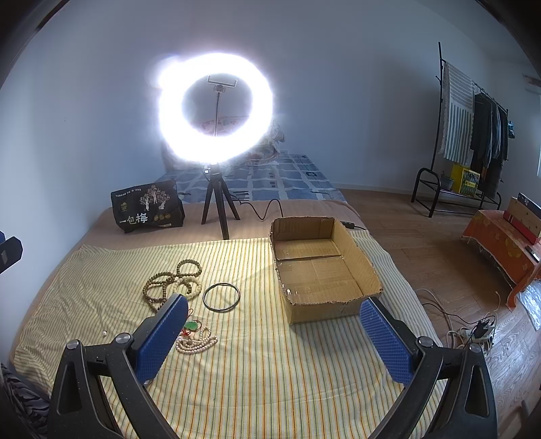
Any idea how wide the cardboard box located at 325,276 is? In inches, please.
7.4 inches
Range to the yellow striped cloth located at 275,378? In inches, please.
9.6 inches
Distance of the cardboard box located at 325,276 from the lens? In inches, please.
16.5 inches
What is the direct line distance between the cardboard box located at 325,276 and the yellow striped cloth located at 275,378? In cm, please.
23.7 centimeters
